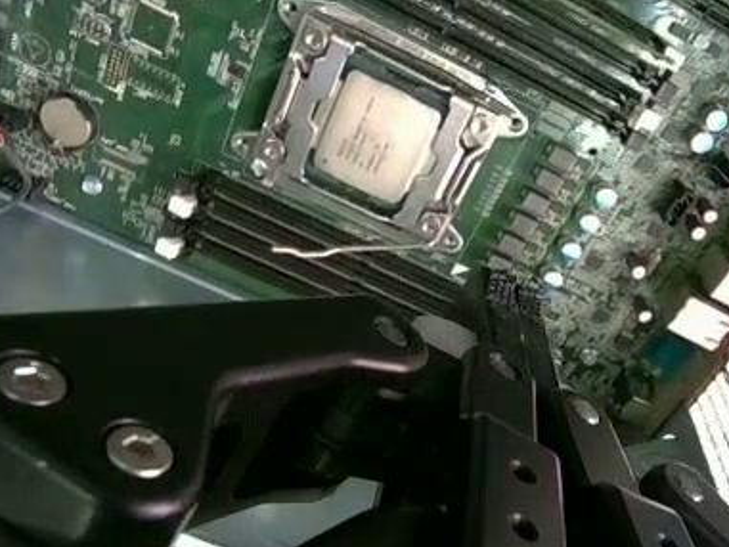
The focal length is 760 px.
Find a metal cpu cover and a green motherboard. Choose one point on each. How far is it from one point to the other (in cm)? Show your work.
Metal cpu cover: at (416, 165), depth ≈ 30.0 cm
Green motherboard: at (555, 96), depth ≈ 28.6 cm
Offset across the image ≈ 5.8 cm
Depth offset = 30.0 - 28.6 = 1.4 cm
Total distance = √(offset across the image² + depth offset²) = √(5.8² + 1.4²) = 6.0 cm
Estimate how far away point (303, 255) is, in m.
0.330
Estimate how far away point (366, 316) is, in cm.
11.3
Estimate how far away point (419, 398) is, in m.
0.113
